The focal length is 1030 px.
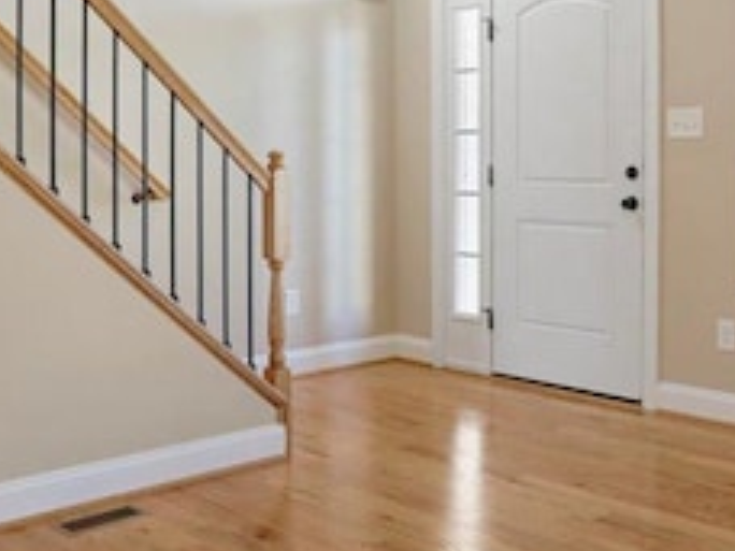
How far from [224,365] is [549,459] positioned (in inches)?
48.9

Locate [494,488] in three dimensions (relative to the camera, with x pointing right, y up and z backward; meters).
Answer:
(0.44, -0.70, -3.57)

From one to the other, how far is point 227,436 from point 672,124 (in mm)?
2250

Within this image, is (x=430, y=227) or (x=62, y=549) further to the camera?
(x=430, y=227)

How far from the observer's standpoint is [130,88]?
454 cm

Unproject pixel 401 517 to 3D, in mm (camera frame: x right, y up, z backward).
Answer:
(115, -735, -3323)

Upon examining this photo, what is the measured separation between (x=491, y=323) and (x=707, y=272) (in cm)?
127

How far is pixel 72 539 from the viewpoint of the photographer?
3.22m

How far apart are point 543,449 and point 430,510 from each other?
799mm

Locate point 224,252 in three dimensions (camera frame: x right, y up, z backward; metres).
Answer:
(-0.63, 0.12, -4.64)

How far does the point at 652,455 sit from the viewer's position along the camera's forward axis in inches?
153

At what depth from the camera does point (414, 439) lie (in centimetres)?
416

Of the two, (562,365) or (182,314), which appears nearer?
(182,314)

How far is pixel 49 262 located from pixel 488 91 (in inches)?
101

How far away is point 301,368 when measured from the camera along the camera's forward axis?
529 cm

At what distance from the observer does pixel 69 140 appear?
168 inches

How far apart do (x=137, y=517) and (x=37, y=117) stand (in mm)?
1689

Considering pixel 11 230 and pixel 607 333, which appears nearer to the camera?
pixel 11 230

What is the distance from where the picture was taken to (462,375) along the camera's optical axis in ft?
17.4

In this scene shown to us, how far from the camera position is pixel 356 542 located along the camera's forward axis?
313 centimetres

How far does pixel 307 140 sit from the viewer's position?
5245 millimetres
